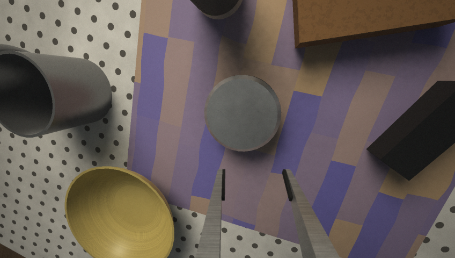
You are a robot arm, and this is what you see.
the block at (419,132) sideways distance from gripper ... Right by 16.6 cm
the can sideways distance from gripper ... Left by 0.3 cm
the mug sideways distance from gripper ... Left by 26.9 cm
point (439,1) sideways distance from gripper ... Right by 15.8 cm
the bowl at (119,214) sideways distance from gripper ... Left by 19.0 cm
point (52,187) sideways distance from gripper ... Left by 31.1 cm
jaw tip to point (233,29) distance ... 17.0 cm
